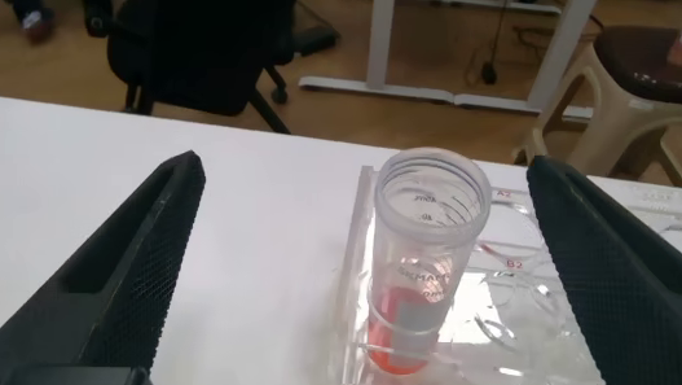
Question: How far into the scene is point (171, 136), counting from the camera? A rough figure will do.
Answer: approx. 308mm

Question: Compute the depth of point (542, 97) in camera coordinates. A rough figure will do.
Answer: approx. 1494mm

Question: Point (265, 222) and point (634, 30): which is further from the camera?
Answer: point (634, 30)

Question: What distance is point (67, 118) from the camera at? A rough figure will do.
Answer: approx. 321mm

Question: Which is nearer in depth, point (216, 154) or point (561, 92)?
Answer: point (216, 154)

